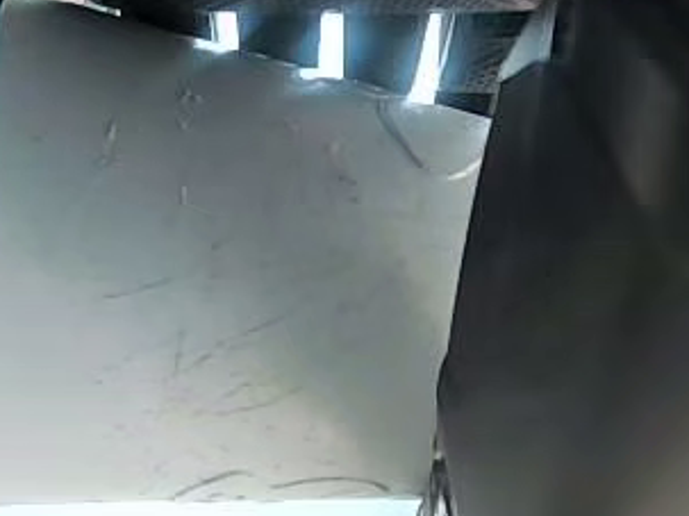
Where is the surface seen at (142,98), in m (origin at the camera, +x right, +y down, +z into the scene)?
(-0.026, -0.020, 0.084)

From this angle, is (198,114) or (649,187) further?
(198,114)

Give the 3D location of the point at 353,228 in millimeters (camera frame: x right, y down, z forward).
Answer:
(1, -4, 89)

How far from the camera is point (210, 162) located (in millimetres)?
86

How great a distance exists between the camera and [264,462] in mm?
93

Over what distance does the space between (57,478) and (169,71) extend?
5.6 centimetres

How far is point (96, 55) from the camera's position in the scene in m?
0.082

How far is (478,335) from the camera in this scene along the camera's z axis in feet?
0.225

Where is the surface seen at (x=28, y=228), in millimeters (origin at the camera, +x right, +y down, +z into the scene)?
(-38, -4, 81)

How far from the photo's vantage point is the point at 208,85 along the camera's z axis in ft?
0.285

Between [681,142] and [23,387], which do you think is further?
[23,387]

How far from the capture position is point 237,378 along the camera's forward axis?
0.090m

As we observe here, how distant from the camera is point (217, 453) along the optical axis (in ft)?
0.303

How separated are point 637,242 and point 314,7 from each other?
0.151ft

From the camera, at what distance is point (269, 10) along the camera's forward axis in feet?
0.263

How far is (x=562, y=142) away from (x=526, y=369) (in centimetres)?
2.1

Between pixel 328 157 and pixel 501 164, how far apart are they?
3.2 cm

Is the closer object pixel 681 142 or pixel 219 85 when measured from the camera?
pixel 681 142

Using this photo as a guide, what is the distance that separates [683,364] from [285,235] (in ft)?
0.161

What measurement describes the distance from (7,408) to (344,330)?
4.4 cm

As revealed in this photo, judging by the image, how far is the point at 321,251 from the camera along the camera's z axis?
88 mm
